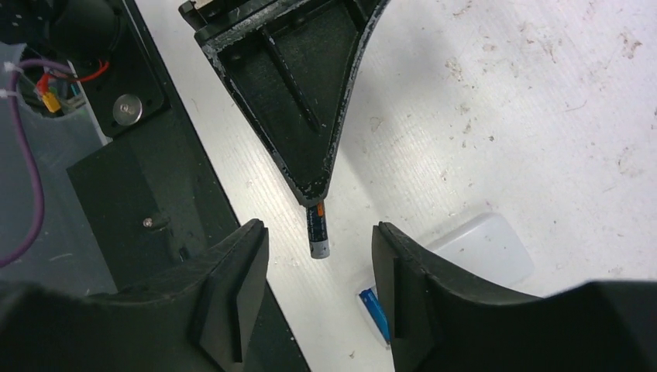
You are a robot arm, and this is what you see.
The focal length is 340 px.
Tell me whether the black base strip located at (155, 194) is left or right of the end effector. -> left
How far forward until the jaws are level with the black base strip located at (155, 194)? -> 112 millimetres
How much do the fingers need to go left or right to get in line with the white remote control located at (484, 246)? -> right by 122 millimetres
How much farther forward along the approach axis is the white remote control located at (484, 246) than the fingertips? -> 45 millimetres
